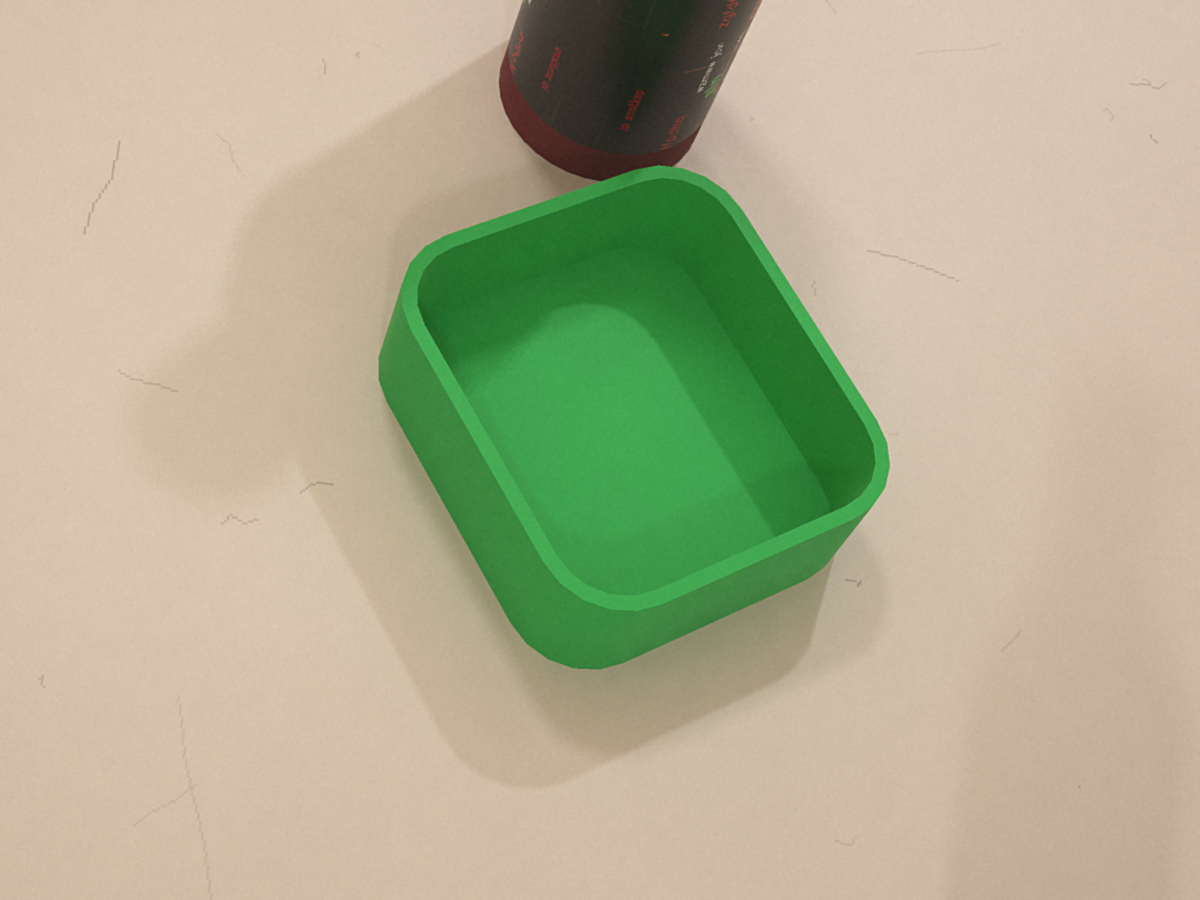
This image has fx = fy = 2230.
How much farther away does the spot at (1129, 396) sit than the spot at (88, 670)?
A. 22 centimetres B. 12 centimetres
B
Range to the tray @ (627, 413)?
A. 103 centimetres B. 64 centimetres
B
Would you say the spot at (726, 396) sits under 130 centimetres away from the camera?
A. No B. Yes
B
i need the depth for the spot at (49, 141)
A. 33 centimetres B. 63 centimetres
B
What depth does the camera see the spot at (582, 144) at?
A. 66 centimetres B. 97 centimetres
A
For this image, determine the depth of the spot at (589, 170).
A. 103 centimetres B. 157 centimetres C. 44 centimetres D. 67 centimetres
D
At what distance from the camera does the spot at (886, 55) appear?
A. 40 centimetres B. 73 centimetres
B
